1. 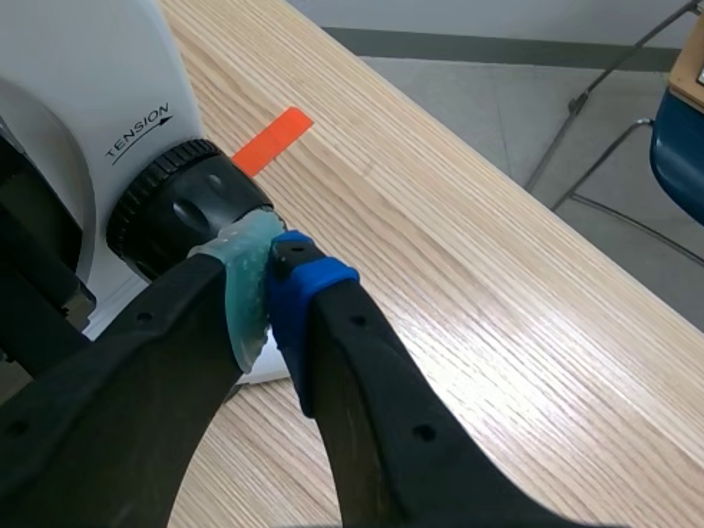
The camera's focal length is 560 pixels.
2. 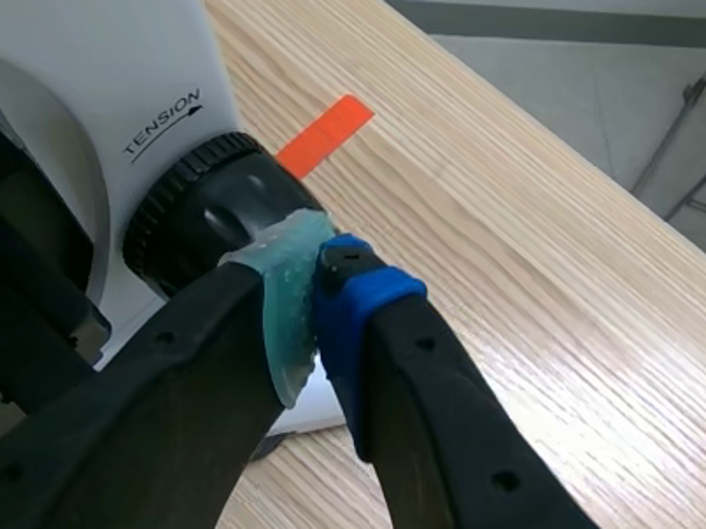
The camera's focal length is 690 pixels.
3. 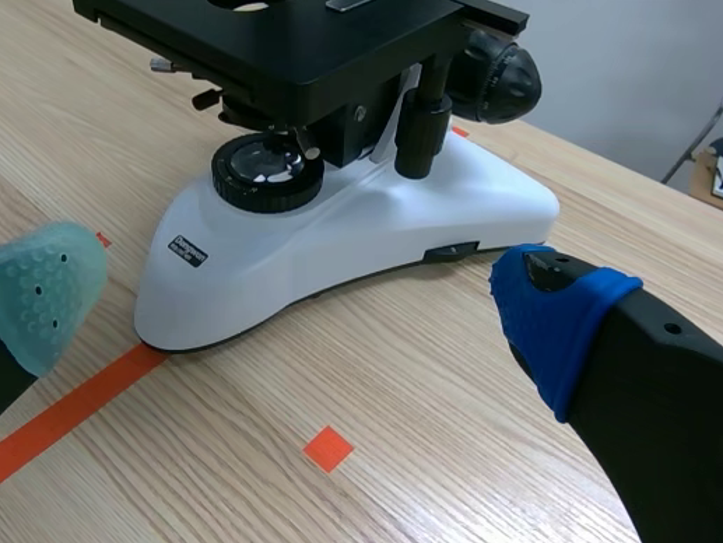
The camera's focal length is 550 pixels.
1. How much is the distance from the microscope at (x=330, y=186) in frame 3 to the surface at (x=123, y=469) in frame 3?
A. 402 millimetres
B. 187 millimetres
B
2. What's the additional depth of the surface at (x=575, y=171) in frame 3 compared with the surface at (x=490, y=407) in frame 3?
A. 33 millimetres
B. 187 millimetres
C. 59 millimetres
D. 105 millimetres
B
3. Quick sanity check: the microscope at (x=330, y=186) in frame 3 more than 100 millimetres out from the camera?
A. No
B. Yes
B
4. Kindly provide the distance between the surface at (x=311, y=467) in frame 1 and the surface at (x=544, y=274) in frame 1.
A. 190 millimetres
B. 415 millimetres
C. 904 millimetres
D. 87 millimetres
A
